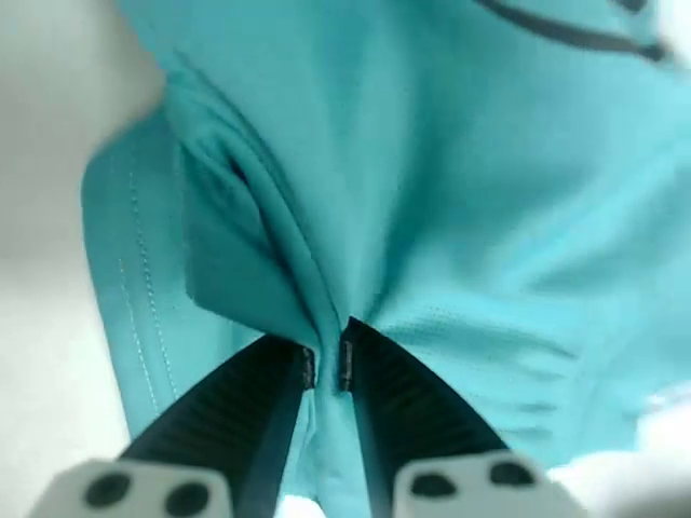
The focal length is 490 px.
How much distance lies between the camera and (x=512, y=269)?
13.7cm

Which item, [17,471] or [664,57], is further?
[17,471]

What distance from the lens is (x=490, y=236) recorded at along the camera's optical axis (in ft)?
0.44

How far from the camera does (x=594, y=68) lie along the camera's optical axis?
121 mm

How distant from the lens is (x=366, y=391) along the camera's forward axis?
10.5 cm

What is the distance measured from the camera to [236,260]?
0.13 metres

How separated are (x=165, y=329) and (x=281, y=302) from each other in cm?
3.5

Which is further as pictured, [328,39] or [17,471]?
[17,471]

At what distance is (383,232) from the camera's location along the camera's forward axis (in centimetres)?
13.1

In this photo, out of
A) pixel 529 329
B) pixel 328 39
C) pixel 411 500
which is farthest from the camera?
pixel 529 329

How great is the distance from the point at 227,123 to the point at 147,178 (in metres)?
0.03

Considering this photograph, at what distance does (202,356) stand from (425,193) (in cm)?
7.8

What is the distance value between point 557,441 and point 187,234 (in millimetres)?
136

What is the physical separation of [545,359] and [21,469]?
0.553 feet

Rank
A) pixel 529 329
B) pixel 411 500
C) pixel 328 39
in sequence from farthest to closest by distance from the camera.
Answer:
pixel 529 329 > pixel 328 39 > pixel 411 500

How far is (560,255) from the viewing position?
13.9 cm

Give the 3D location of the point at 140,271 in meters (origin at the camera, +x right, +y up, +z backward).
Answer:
(-0.058, -0.003, -0.131)

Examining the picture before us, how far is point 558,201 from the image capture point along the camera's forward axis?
0.13 meters

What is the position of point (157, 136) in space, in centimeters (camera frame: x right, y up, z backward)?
(-4.9, 3.0, -11.9)

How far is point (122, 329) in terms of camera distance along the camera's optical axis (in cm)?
13.6

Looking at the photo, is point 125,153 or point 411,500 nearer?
point 411,500

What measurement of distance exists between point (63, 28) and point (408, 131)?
0.09m

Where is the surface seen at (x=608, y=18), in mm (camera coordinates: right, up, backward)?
(61, 58, -118)
